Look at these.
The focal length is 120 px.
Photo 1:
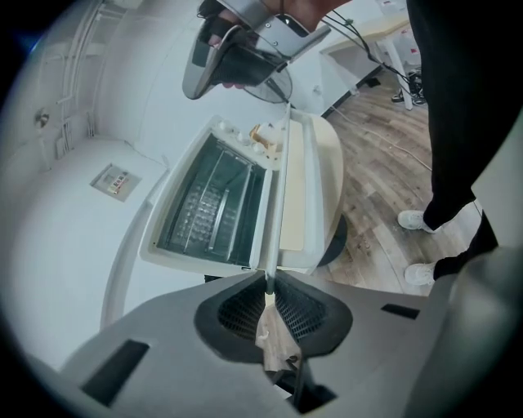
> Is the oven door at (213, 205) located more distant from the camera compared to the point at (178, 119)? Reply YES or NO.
NO
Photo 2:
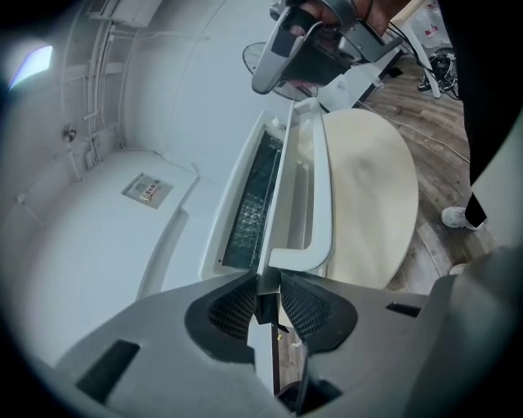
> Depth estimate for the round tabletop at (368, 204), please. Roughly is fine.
10 inches
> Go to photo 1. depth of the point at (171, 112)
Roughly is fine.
44 inches
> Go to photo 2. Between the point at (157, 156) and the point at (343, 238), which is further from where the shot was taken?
The point at (157, 156)
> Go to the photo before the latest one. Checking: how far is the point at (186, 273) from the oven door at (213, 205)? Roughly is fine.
46 inches
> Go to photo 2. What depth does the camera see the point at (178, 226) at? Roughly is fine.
52 inches
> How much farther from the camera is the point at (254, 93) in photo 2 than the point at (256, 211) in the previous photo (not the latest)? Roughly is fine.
30 inches
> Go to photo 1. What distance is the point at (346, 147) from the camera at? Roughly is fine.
42 inches
